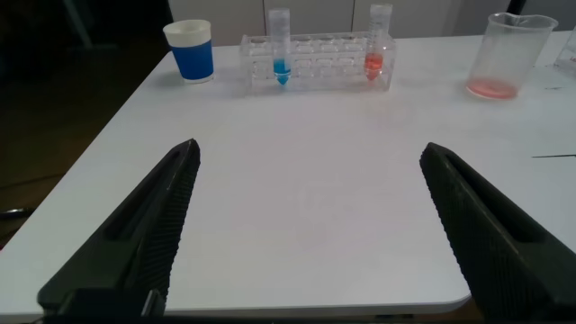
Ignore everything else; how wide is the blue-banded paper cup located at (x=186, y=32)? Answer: 6.2 centimetres
